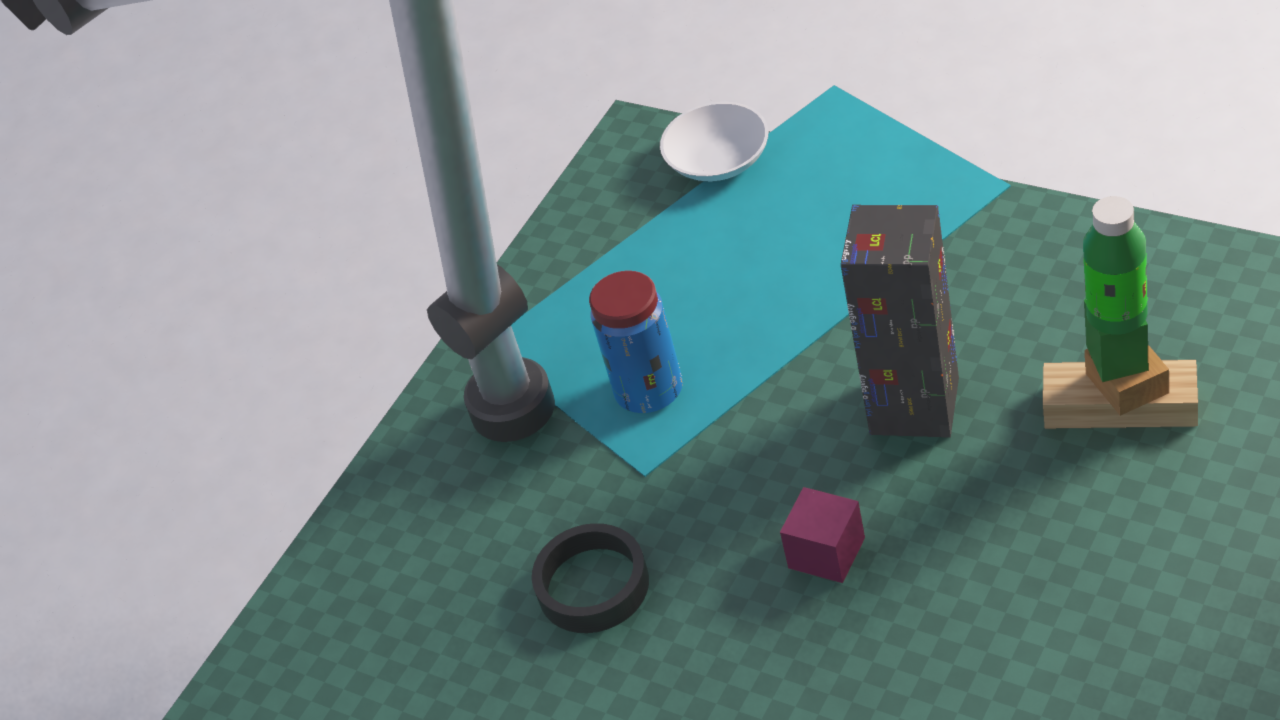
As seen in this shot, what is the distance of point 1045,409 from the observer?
5.675 ft

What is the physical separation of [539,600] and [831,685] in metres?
0.249

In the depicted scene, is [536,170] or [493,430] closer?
[493,430]

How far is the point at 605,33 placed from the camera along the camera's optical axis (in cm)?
322.7

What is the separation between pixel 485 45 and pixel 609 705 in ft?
5.910

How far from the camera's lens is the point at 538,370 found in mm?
1852

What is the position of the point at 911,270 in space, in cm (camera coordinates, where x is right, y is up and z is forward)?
(20.9, 6.9, 161.9)

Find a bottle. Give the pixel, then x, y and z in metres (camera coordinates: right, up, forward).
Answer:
[1115,268], at (0.361, 0.069, 1.597)

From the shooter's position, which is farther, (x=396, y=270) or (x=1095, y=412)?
(x=396, y=270)

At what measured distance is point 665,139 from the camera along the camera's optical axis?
2.040 metres

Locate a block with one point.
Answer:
[1095,411]

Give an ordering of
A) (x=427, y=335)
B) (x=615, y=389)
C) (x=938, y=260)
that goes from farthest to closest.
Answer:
(x=427, y=335)
(x=615, y=389)
(x=938, y=260)

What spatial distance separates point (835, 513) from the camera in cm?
166.8

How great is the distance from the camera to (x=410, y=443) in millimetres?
1873

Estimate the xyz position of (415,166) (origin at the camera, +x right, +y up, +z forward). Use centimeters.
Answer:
(-33.1, 28.5, 310.0)

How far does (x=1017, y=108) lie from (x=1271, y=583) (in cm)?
143.1

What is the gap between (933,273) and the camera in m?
1.638

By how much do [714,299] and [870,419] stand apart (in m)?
0.226

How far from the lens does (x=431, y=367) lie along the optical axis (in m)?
1.932
